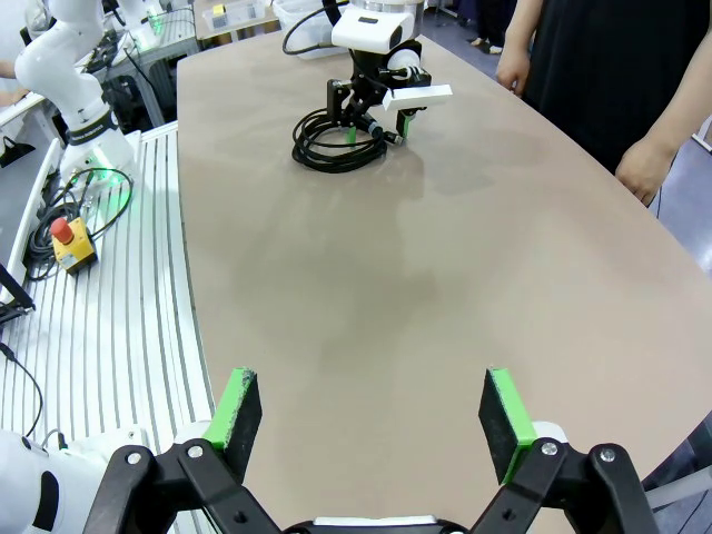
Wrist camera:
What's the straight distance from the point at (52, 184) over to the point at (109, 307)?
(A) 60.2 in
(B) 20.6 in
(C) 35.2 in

B

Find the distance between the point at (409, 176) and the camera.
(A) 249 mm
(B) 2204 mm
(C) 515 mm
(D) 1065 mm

C

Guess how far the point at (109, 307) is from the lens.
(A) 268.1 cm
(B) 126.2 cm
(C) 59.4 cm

C

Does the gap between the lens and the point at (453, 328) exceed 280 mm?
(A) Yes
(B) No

A

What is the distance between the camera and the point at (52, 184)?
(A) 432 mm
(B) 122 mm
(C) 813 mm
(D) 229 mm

C

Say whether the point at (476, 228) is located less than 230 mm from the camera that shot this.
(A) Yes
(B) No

B

